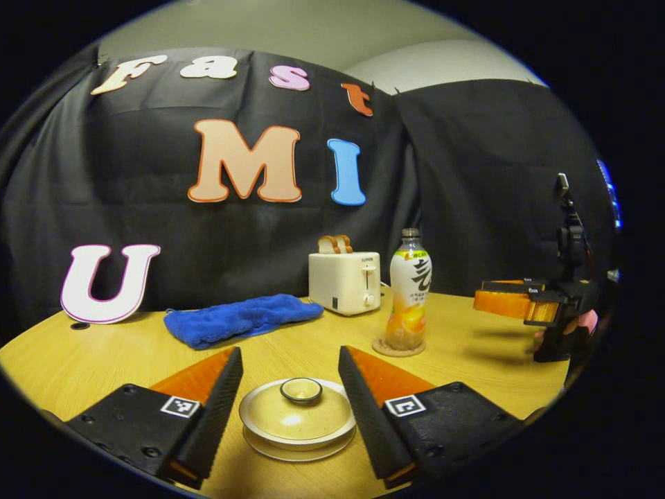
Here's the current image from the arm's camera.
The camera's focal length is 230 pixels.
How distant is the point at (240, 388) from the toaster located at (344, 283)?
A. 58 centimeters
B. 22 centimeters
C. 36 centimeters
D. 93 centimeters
C
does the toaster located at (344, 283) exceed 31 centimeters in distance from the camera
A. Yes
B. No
A
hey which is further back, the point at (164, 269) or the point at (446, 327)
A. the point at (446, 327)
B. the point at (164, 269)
B
